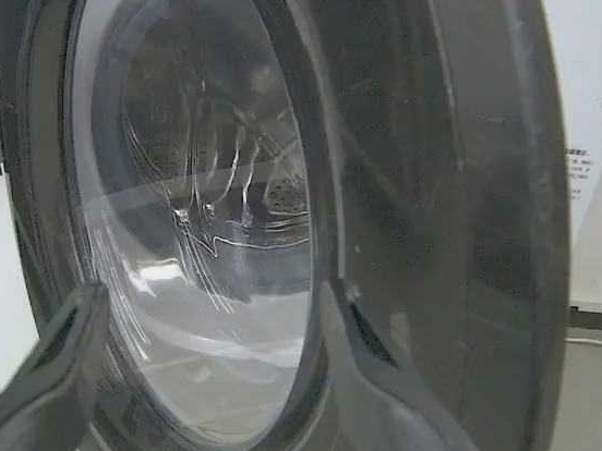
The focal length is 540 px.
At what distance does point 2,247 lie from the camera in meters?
0.512

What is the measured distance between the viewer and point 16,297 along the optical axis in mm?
533

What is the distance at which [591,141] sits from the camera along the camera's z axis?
49.8cm

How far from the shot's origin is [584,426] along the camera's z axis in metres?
0.927

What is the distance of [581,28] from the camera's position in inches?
18.35

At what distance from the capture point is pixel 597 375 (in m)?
1.075

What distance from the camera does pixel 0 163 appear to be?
1.471ft
